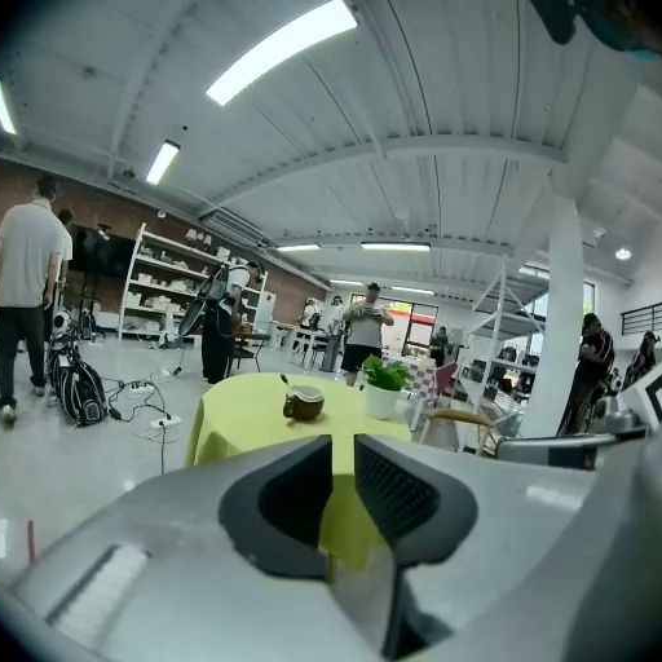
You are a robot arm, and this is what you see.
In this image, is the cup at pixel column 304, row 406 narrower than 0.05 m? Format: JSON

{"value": false}

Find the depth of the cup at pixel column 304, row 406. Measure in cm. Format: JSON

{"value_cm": 43.1}

